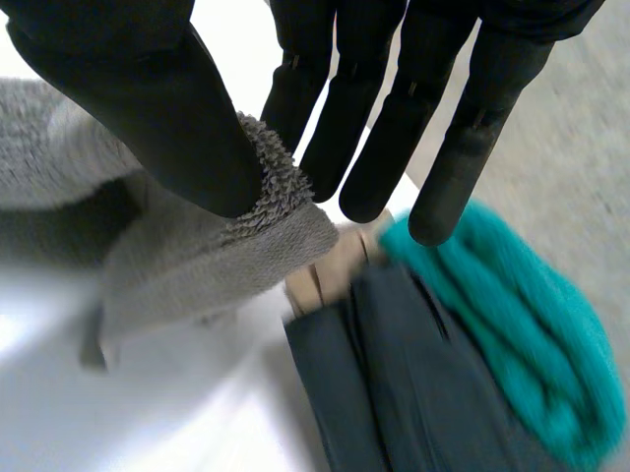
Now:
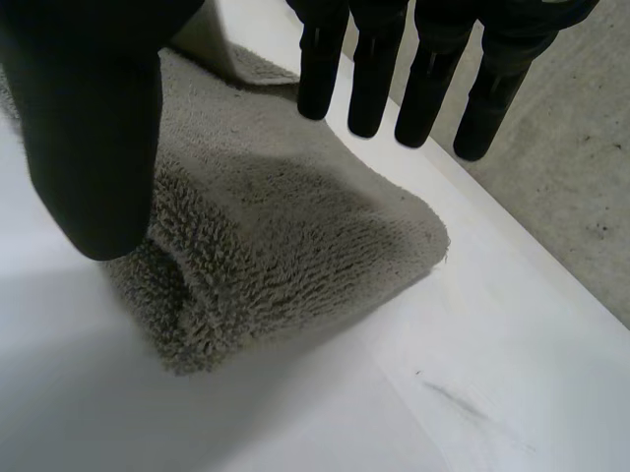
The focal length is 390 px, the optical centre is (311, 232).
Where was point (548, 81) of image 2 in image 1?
out of view
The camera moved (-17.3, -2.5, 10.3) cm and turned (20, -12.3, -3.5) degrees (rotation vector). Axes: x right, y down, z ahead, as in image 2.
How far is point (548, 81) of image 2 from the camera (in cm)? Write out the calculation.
Same point in image 1: out of view, so can't triangulate
Estimated depth ≈ 59.0 cm
